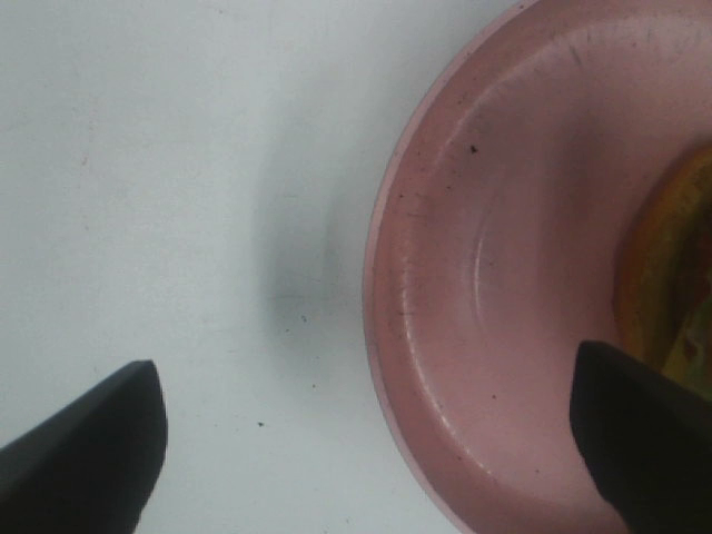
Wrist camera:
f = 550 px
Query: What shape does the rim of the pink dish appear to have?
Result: Round
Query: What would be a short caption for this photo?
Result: Gripper over a pink plate
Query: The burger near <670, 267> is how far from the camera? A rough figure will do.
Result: approximately 7 inches
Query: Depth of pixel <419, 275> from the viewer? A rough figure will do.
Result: approximately 7 inches
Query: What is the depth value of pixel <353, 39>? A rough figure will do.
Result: approximately 8 inches
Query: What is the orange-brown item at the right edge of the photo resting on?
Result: It is resting on a pink plate.
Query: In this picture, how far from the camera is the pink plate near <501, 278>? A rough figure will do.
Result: approximately 7 inches
